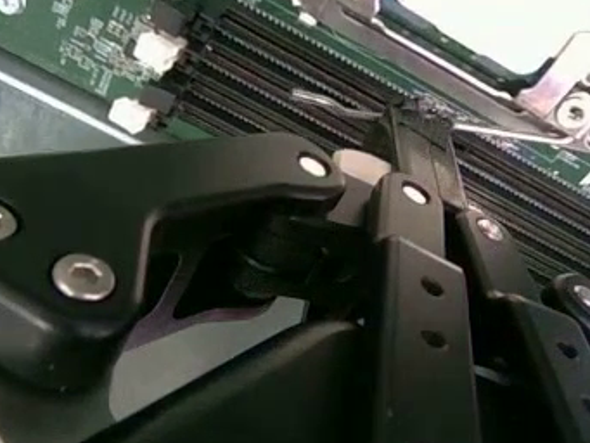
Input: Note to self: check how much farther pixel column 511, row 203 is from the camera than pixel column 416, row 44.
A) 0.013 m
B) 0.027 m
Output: B) 0.027 m
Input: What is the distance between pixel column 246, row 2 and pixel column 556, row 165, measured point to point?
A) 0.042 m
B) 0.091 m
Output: B) 0.091 m
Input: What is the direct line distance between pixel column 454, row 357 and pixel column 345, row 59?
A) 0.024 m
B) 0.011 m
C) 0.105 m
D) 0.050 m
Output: C) 0.105 m
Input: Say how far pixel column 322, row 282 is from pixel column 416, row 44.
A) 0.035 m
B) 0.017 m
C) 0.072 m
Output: C) 0.072 m
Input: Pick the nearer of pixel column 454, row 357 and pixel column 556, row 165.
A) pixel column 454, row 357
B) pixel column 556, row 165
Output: A) pixel column 454, row 357
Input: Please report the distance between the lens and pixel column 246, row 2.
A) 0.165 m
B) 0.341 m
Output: A) 0.165 m
